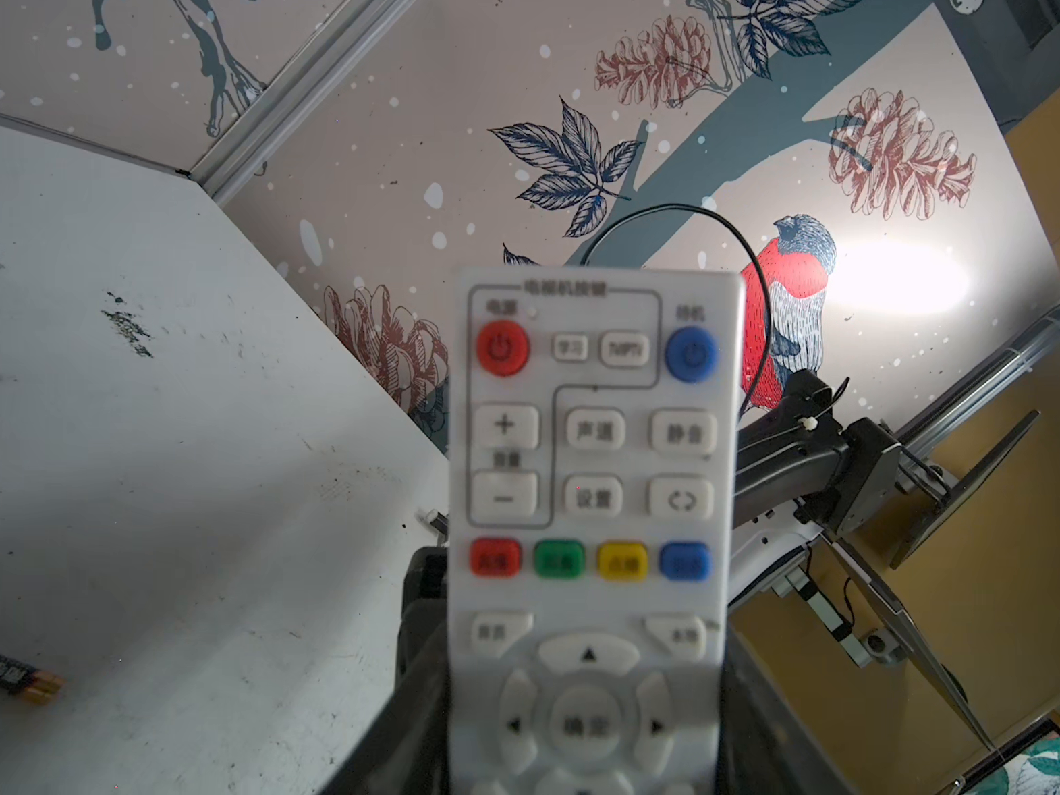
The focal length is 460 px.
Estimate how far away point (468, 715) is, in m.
0.07
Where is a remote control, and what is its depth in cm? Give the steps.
Location: (596, 371)
Opposite edges: (451, 528), (729, 539)
Size in the image = √((729 − 451)² + (539 − 528)²) = 278 px
True size ≈ 4.5 cm
Depth = focal length × true size / size in the image = 460 × 4.5 / 278 = 7.4 cm
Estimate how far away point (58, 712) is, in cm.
20.9
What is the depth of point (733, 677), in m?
0.07
